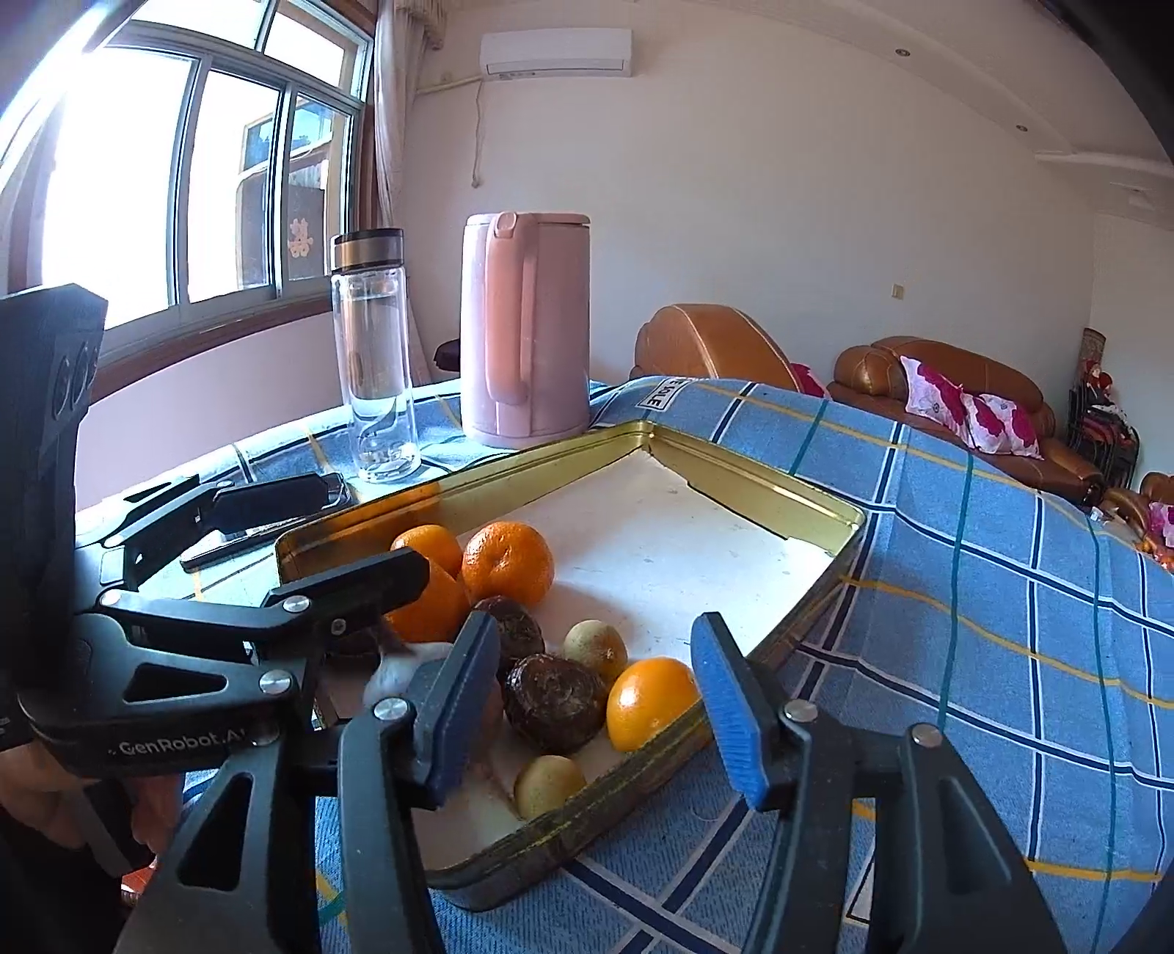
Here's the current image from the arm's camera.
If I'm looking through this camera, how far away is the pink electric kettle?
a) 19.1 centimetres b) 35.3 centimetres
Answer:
b
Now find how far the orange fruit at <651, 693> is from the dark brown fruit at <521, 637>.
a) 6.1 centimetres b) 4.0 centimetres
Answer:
a
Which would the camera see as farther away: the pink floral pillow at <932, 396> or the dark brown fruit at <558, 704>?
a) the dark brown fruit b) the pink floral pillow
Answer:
b
